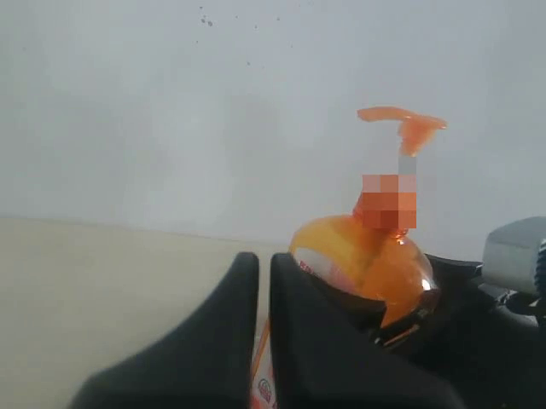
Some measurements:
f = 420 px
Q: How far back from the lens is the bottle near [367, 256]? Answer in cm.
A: Approx. 24.8 cm.
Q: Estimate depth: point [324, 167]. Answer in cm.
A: Approx. 65.0 cm.
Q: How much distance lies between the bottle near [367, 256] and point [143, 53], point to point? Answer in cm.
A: Approx. 41.8 cm.
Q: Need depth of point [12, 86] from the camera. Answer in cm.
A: Approx. 51.9 cm.
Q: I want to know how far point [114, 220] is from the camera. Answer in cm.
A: Approx. 60.8 cm.
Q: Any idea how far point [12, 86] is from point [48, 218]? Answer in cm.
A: Approx. 18.1 cm.
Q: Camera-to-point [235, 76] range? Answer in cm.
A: Approx. 56.9 cm.
